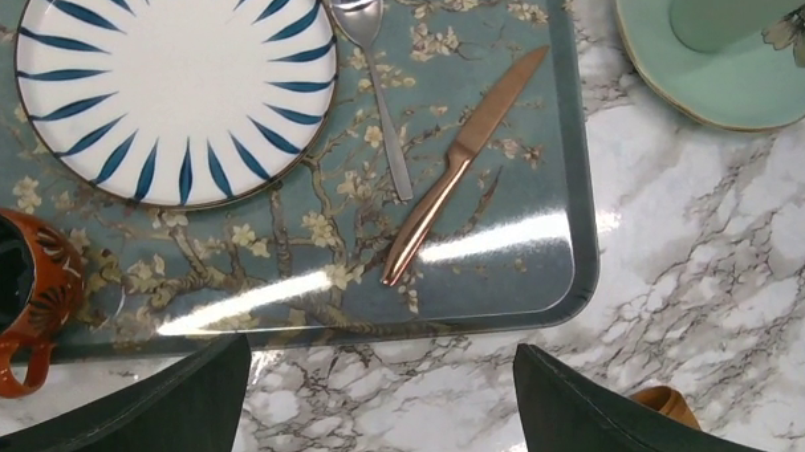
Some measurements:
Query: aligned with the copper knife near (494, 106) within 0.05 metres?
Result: Nope.
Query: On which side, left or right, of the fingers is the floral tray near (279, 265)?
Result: left
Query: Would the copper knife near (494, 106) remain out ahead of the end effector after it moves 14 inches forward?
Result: Nope.
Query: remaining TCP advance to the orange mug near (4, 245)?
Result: That'd be 14.3 centimetres.
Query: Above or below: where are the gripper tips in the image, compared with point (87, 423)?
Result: The gripper tips appear above point (87, 423) in the image.
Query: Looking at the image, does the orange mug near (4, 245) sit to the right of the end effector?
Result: Nope.
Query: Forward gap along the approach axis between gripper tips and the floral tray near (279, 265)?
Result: The floral tray near (279, 265) is 15.6 centimetres ahead.
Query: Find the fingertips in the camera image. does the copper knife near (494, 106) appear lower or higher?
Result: The copper knife near (494, 106) is higher in the camera image.
